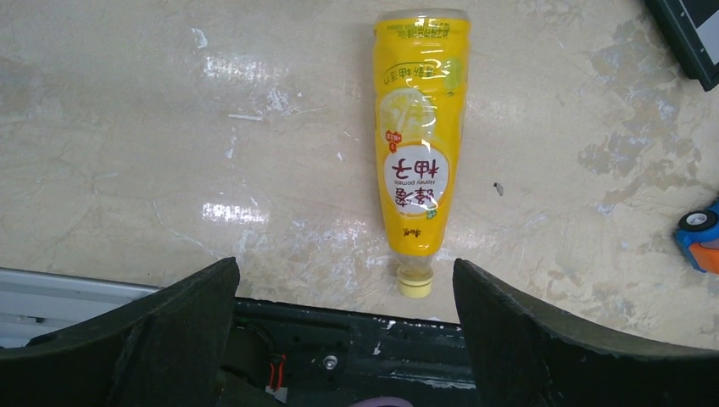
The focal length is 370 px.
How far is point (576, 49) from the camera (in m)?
0.304
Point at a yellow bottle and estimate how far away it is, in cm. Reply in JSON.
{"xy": [420, 144], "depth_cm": 24.7}
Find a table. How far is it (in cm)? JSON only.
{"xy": [128, 127], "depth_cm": 28.3}
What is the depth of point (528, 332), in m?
0.083
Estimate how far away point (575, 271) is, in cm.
36.3
